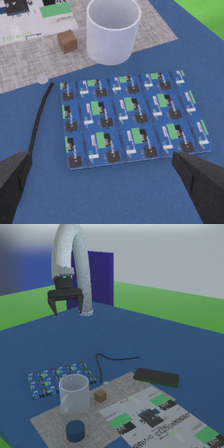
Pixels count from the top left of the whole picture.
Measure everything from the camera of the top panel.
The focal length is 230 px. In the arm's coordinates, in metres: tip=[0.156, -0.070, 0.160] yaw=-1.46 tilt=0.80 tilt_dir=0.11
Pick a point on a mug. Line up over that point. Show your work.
Mug: at (113, 17)
Spot straight below the gripper: (93, 200)
Gap right in the image ≈ 0.041 m
Gap up in the image ≈ 0.306 m
Image right, in the arm's axes = (cos(yaw), sin(yaw)) = (cos(-1.46), sin(-1.46)) = (0.111, -0.994)
Image up, in the arm's axes = (-sin(yaw), cos(yaw)) = (0.994, 0.111)
Move = gap right · image right + gap up · image up = 0.041 · (0.111, -0.994) + 0.306 · (0.994, 0.111) = (0.309, -0.007) m
New position = tip + move = (0.156, -0.070) + (0.309, -0.007) = (0.465, -0.077) m
Length of the move = √(0.309² + (-0.007)²) = 0.309 m
Lined up already (within 0.02 m)? 0.309 ≥ 0.02, so no
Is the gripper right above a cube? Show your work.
Cube: at (67, 41)
Spot straight below the gripper: (93, 200)
Gap right in the image ≈ -0.041 m
Gap up in the image ≈ 0.256 m
Image right, in the arm's axes = (cos(yaw), sin(yaw)) = (cos(-1.46), sin(-1.46)) = (0.111, -0.994)
Image up, in the arm's axes = (-sin(yaw), cos(yaw)) = (0.994, 0.111)
Move = gap right · image right + gap up · image up = -0.041 · (0.111, -0.994) + 0.256 · (0.994, 0.111) = (0.250, 0.069) m
New position = tip + move = (0.156, -0.070) + (0.250, 0.069) = (0.406, -0.001) m
Length of the move = √(0.250² + 0.069²) = 0.259 m
Lined up (within 0.02 m)? 0.259 ≥ 0.02, so no
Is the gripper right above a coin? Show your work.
Coin: at (43, 79)
Spot straight below the gripper: (93, 200)
Gap right in the image ≈ -0.082 m
Gap up in the image ≈ 0.193 m
Image right, in the arm's axes = (cos(yaw), sin(yaw)) = (cos(-1.46), sin(-1.46)) = (0.111, -0.994)
Image up, in the arm's axes = (-sin(yaw), cos(yaw)) = (0.994, 0.111)
Move = gap right · image right + gap up · image up = -0.082 · (0.111, -0.994) + 0.193 · (0.994, 0.111) = (0.183, 0.103) m
New position = tip + move = (0.156, -0.070) + (0.183, 0.103) = (0.339, 0.033) m
Length of the move = √(0.183² + 0.103²) = 0.210 m
Lined up (within 0.02 m)? 0.210 ≥ 0.02, so no
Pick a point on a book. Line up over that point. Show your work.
Book: at (130, 120)
Spot straight below the gripper: (93, 200)
Gap right in the image ≈ 0.059 m
Gap up in the image ≈ 0.112 m
Image right, in the arm's axes = (cos(yaw), sin(yaw)) = (cos(-1.46), sin(-1.46)) = (0.111, -0.994)
Image up, in the arm's axes = (-sin(yaw), cos(yaw)) = (0.994, 0.111)
Move = gap right · image right + gap up · image up = 0.059 · (0.111, -0.994) + 0.112 · (0.994, 0.111) = (0.118, -0.046) m
New position = tip + move = (0.156, -0.070) + (0.118, -0.046) = (0.274, -0.116) m
Length of the move = √(0.118² + (-0.046)²) = 0.127 m
Lined up already (within 0.02 m)? 0.127 ≥ 0.02, so no
